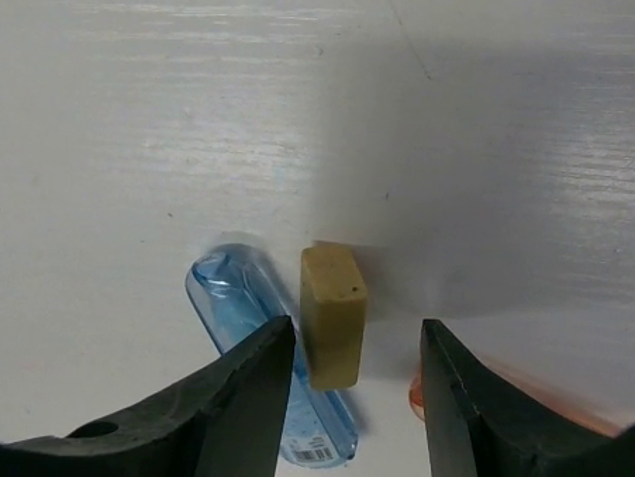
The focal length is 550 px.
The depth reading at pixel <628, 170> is 11.7 cm.
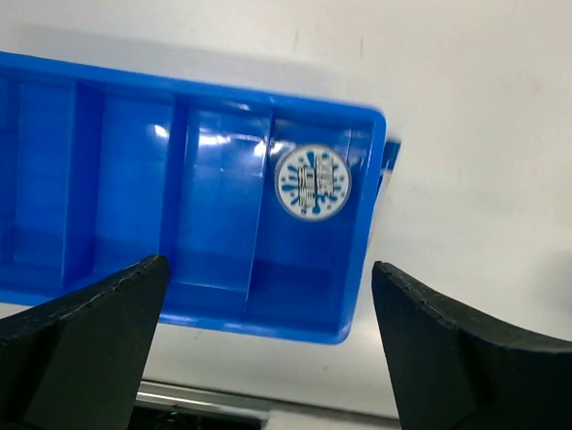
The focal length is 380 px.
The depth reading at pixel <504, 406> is 6.1 cm.
